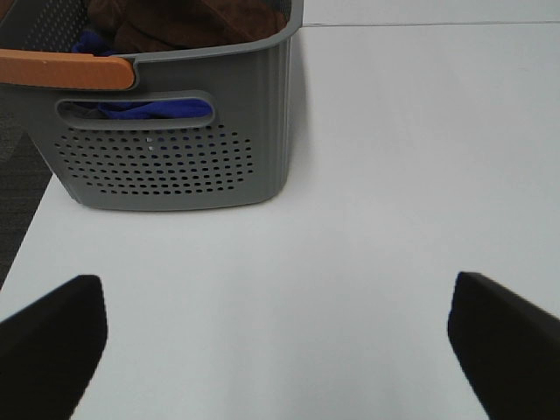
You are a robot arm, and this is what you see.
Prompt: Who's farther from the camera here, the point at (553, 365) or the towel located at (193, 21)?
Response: The towel located at (193, 21)

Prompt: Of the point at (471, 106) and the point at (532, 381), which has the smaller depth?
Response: The point at (532, 381)

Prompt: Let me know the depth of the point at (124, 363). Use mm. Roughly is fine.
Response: About 350 mm

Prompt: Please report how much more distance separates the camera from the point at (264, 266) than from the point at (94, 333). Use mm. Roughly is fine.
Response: About 294 mm

